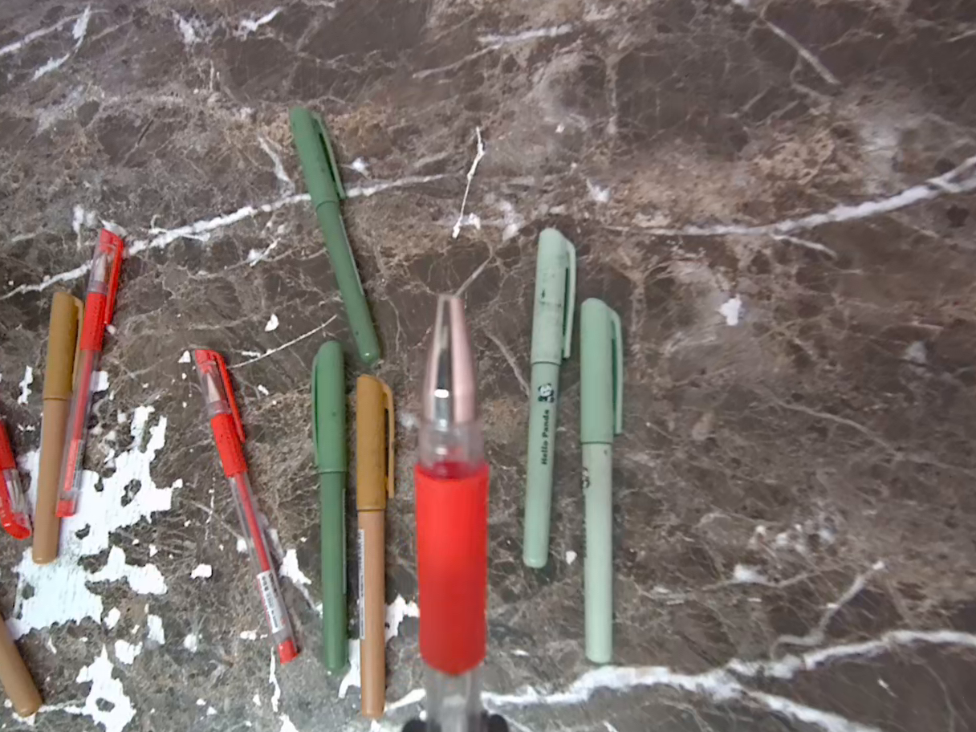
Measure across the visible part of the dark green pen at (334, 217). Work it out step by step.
Actual span ~ 13.6 cm
Edges: (302, 108), (377, 361)
Apparent span = sqrt((377 - 302)**2 + (361 - 108)**2) = 264 px
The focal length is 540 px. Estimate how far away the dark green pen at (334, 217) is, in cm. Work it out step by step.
Distance from the camera = focal length * actual span / apparent span = 540 * 13.6 / 264 = 27.8 cm
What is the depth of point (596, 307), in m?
0.230
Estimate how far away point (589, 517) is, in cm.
21.8
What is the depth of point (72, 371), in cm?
29.7
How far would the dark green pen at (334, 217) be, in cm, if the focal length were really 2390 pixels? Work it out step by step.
Distance from the camera = focal length * actual span / apparent span = 2390 * 13.6 / 264 = 123.1 cm
